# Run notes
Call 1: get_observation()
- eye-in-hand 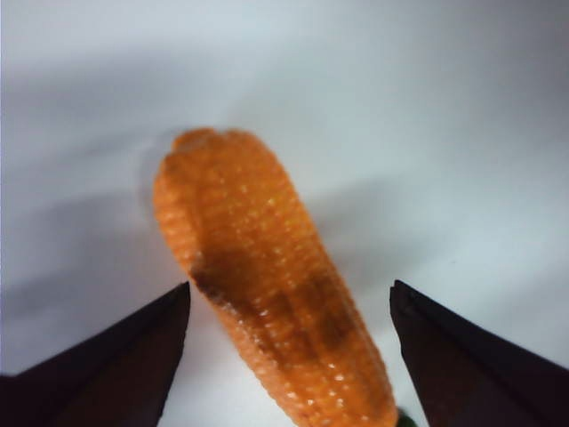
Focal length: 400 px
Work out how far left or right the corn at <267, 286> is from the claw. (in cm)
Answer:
left 0.8 centimeters
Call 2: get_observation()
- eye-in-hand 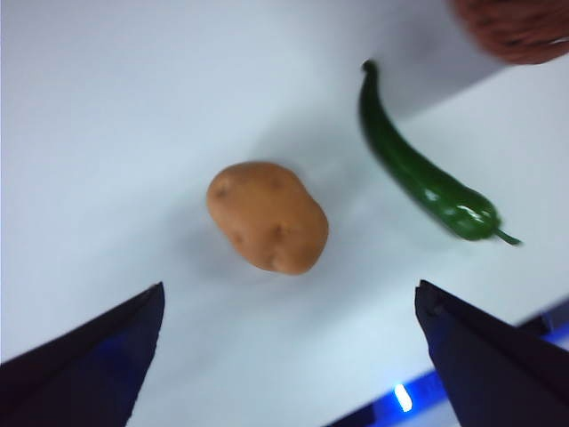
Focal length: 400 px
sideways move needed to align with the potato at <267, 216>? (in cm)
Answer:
left 1.5 centimeters
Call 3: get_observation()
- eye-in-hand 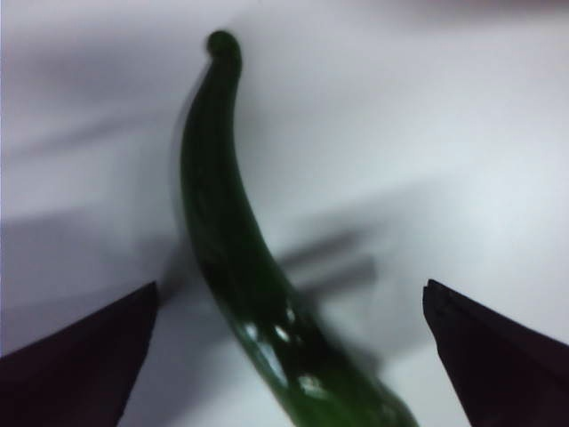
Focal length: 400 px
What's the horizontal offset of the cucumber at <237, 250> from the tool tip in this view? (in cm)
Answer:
left 1.6 centimeters
